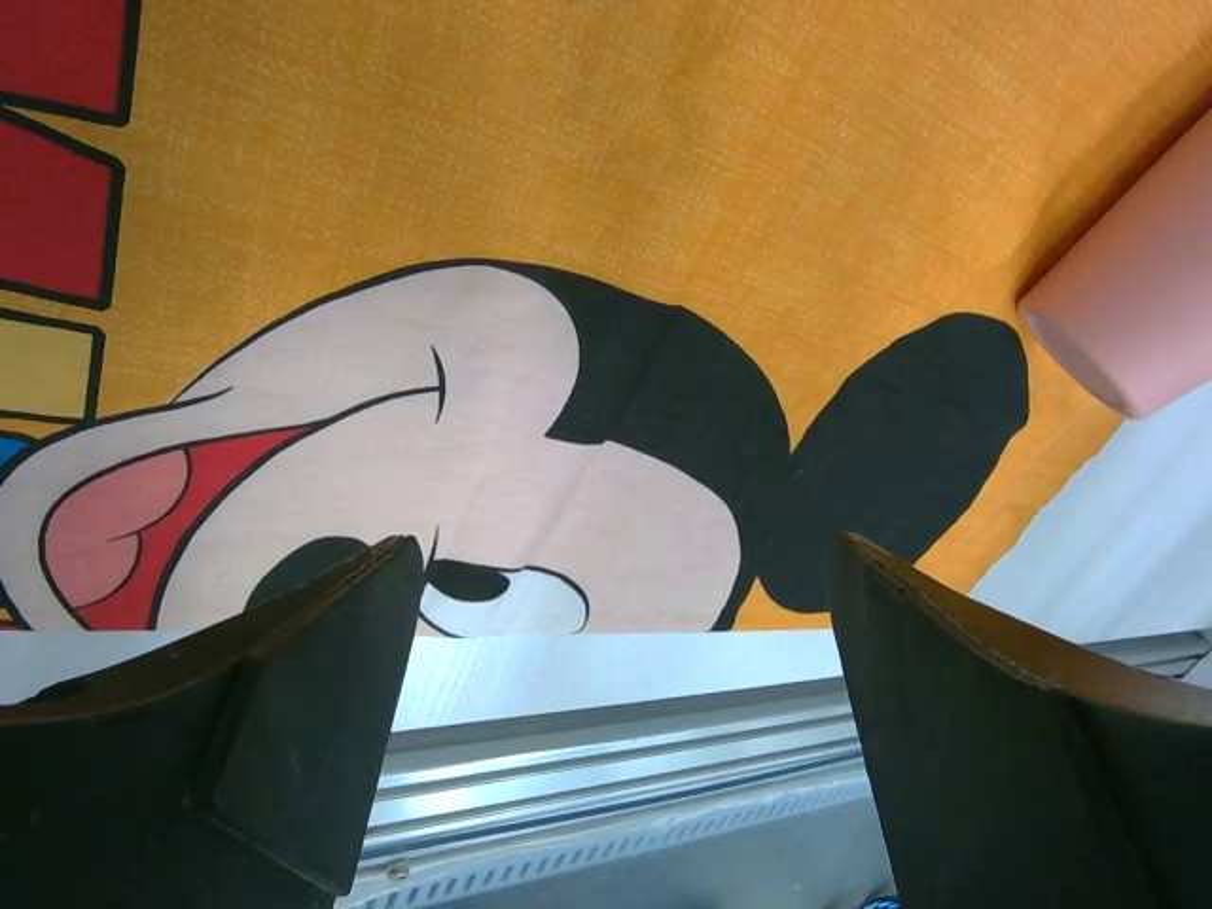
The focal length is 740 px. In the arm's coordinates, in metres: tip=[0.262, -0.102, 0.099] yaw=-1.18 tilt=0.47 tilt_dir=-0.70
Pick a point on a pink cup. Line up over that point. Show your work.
Pink cup: pixel (1122, 311)
Spot straight below the gripper: (501, 358)
Gap right in the image ≈ 0.202 m
Gap up in the image ≈ -0.009 m, ignoring height (the point only appears above the landing spot because of the viewpoint)
Image right, in the arm's axes = (cos(yaw), sin(yaw)) = (cos(-1.18), sin(-1.18)) = (0.381, -0.925)
Image up, in the arm's axes = (-sin(yaw), cos(yaw)) = (0.925, 0.381)
Move = gap right × image right + gap up × image up = 0.202 × (0.381, -0.925) + (-0.009) × (0.925, 0.381) = (0.069, -0.190) m
Goal = tip + move = (0.262, -0.102) + (0.069, -0.190) = (0.331, -0.292) m
Length of the move = √(0.069² + (-0.190)²) = 0.202 m
Already lined up (within 0.02 m)? 0.202 ≥ 0.02, so no
